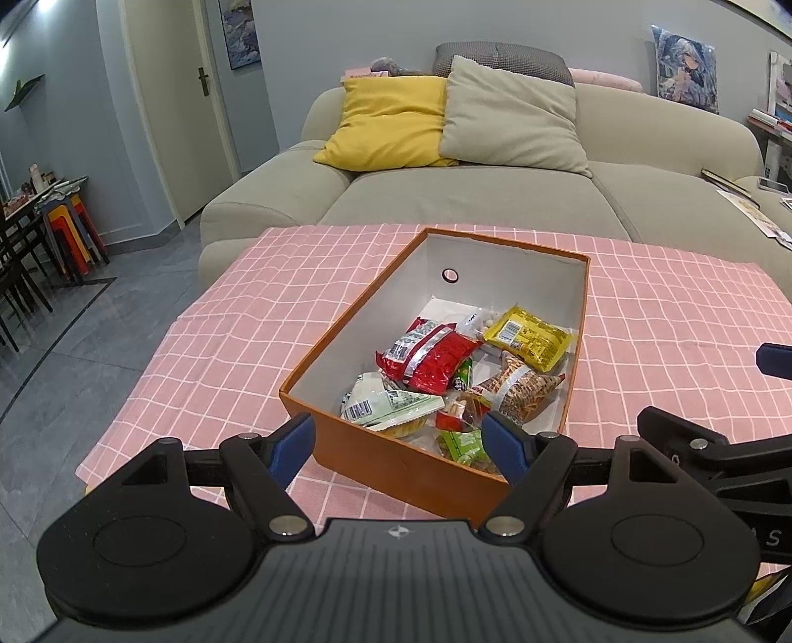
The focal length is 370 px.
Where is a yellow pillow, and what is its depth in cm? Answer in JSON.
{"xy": [391, 119], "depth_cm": 96.0}
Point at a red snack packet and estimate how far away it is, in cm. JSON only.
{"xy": [424, 358], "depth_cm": 35.7}
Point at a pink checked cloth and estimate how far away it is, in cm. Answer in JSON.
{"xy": [677, 324], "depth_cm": 41.9}
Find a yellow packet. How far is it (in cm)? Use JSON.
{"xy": [534, 340], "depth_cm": 37.6}
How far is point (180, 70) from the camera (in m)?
1.663
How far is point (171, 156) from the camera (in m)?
1.824
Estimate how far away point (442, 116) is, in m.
0.946
